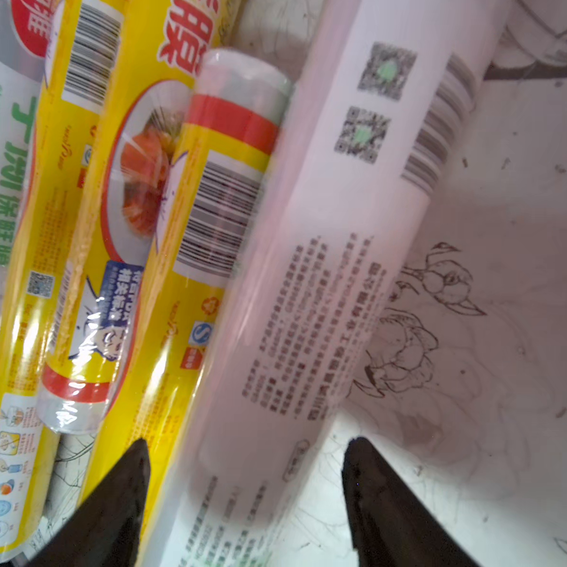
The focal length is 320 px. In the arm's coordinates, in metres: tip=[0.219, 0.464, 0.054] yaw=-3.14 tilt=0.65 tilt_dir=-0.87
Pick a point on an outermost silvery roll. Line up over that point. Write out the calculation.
Outermost silvery roll: at (401, 52)
Going straight down, the gripper lands at: (250, 458)
Error right in the picture ≈ 0.040 m
Error up in the picture ≈ 0.097 m
Picture right, in the arm's axes = (cos(yaw), sin(yaw)) = (cos(-3.14), sin(-3.14)) = (-1.000, -0.002)
Picture up, in the arm's axes = (-sin(yaw), cos(yaw)) = (0.002, -1.000)
Move = error right × picture right + error up × picture up = 0.040 × (-1.000, -0.002) + 0.097 × (0.002, -1.000) = (-0.040, -0.097) m
New position = tip + move = (0.219, 0.464) + (-0.040, -0.097) = (0.179, 0.367) m
Distance to move = √((-0.040)² + (-0.097)²) = 0.105 m
Lined up to begin with (within 0.02 m)? 0.105 ≥ 0.02, so no
